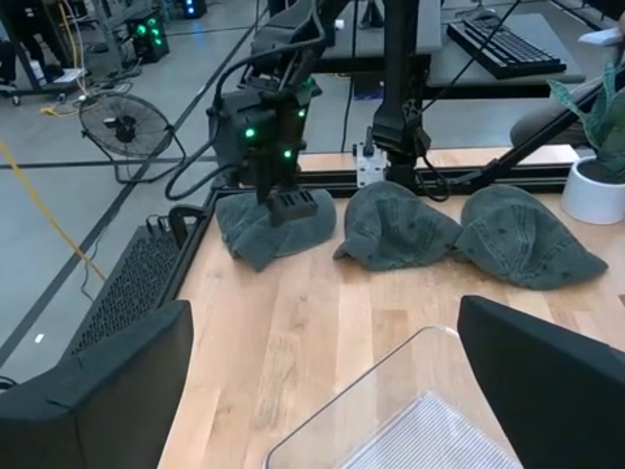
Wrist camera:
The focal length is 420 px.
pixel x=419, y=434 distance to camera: 46.6 centimeters
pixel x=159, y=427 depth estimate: 8.3 centimeters
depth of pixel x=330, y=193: 83.9 centimeters
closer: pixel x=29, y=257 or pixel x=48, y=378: Pixel x=48, y=378
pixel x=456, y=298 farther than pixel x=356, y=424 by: 13.6 centimeters
